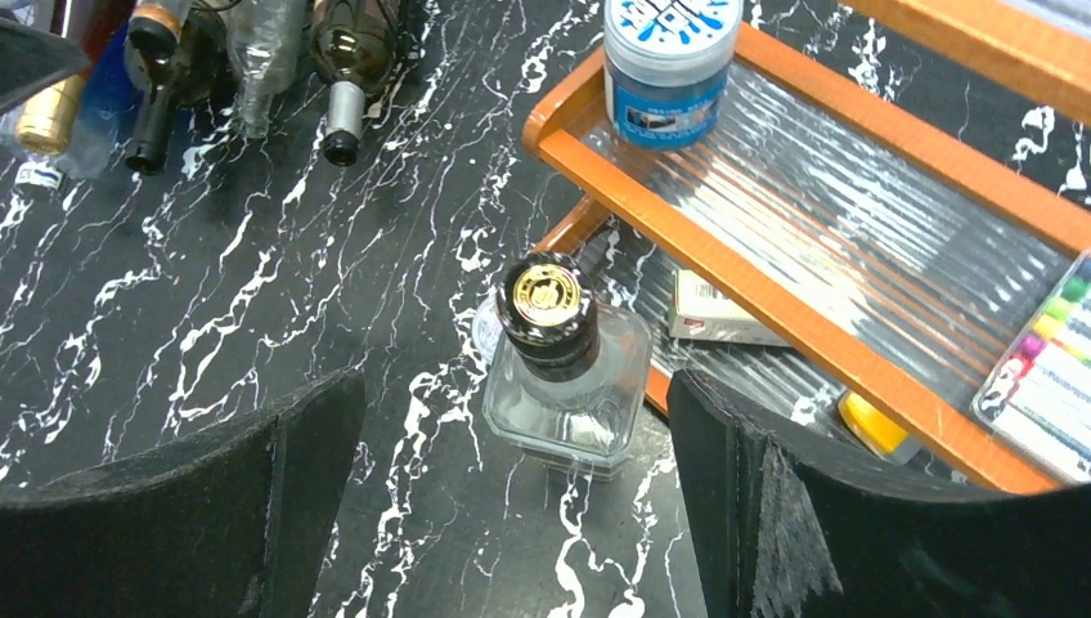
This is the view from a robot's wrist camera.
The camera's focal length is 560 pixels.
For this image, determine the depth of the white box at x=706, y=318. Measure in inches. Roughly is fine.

It's 14 inches away.

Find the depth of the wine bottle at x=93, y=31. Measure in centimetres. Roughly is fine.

Somewhere near 43 centimetres.

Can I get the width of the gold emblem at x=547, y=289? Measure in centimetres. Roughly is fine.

Approximately 2 centimetres.

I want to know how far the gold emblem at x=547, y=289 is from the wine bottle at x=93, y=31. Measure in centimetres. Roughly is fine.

approx 50 centimetres

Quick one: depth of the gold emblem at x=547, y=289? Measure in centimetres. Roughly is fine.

Estimated at 16 centimetres.

